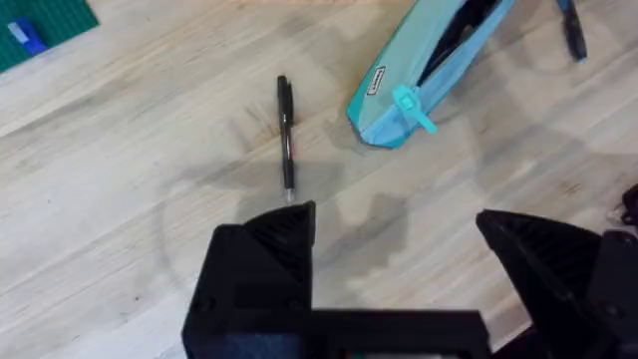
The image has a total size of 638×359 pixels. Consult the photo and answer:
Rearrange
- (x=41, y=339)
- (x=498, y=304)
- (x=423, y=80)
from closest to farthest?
(x=423, y=80), (x=41, y=339), (x=498, y=304)

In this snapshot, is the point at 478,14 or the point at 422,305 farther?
the point at 422,305

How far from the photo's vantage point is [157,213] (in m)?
0.391

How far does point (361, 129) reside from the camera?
39.3 centimetres

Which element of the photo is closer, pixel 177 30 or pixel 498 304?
pixel 177 30

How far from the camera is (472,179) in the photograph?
446mm

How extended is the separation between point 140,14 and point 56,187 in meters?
0.205

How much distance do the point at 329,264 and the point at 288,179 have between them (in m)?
0.108

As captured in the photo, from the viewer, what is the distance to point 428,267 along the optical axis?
1.423 ft

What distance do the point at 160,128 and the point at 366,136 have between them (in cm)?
22.3

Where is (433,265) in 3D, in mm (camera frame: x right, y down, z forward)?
(140, 99, 435)

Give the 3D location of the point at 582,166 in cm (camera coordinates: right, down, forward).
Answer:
(34.6, -2.2, 47.1)

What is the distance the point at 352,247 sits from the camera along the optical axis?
42.1 cm

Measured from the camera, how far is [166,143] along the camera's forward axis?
1.295 feet

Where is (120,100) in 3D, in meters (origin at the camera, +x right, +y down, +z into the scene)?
(-0.210, -0.089, 0.389)

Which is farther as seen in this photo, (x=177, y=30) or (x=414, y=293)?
(x=414, y=293)

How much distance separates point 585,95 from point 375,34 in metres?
0.292

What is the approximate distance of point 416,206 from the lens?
434mm

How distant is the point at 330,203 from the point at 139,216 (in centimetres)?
20.9

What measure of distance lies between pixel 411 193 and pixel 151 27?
0.348 m

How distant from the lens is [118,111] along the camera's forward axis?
38.8 centimetres

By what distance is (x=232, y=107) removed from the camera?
406 mm

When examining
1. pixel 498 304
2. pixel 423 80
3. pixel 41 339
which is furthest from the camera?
pixel 498 304
